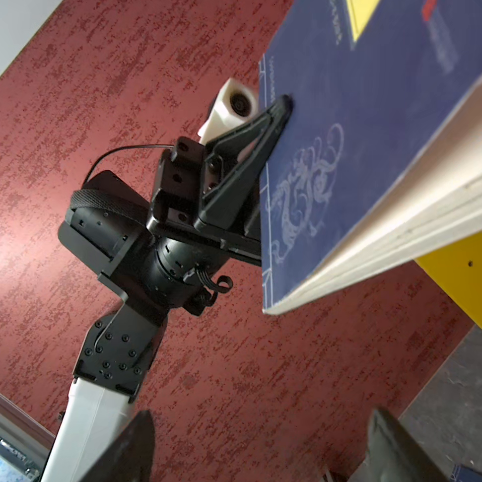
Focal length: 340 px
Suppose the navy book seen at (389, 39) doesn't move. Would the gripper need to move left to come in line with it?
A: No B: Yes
A
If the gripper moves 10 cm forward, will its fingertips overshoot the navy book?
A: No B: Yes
B
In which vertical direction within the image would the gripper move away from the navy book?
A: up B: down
B
